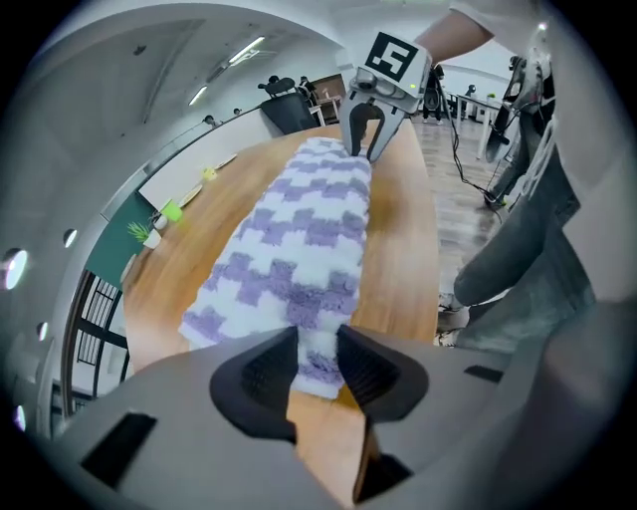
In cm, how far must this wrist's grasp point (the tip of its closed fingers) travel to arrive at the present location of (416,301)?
9.8

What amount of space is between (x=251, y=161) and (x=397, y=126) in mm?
594

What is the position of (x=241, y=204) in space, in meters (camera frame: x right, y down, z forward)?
(-0.184, -0.123, 0.334)

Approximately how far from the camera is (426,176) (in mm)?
230

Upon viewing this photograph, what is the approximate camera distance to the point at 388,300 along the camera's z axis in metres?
0.143

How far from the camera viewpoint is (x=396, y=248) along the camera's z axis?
17.0cm

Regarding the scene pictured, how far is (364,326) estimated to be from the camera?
135mm

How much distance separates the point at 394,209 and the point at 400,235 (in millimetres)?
50

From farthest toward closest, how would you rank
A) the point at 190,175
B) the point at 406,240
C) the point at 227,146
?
1. the point at 227,146
2. the point at 190,175
3. the point at 406,240

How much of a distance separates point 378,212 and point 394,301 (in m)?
0.130

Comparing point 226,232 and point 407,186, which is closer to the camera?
point 407,186

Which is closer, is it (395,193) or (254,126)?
(395,193)

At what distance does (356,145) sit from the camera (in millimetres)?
212

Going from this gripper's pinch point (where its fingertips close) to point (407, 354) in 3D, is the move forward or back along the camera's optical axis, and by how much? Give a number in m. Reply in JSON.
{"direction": "back", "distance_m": 0.048}

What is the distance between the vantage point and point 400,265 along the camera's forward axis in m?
0.159

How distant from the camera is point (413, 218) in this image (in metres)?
0.187

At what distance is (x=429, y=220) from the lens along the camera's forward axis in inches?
7.03

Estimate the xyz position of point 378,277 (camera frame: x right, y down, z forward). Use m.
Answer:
(0.069, 0.025, 0.158)

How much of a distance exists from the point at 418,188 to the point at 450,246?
1.300m

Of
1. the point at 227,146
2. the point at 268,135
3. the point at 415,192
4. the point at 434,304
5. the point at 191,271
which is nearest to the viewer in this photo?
the point at 434,304

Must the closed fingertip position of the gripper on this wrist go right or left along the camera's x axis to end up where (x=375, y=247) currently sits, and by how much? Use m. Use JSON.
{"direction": "right", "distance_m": 0.065}

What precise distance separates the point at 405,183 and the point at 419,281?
7.28 inches

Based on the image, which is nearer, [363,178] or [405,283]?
[405,283]

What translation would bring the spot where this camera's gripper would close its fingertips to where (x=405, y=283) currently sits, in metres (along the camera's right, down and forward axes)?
(0.088, -0.023, 0.037)

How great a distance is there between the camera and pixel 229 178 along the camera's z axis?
507mm

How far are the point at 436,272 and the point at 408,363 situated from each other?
0.131m

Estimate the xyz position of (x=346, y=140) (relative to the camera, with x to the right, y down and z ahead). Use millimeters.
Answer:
(50, -190, 212)
